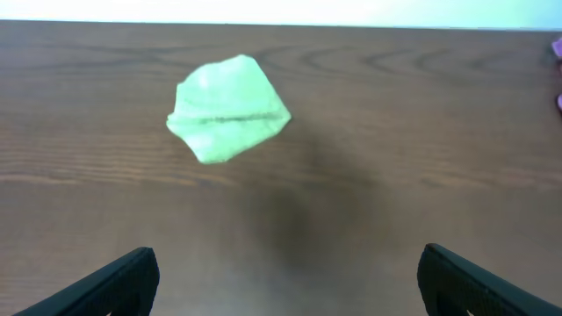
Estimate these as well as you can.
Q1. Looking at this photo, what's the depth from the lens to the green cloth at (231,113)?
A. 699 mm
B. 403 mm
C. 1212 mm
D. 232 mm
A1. B

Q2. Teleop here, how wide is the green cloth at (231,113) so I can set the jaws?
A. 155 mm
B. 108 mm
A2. A

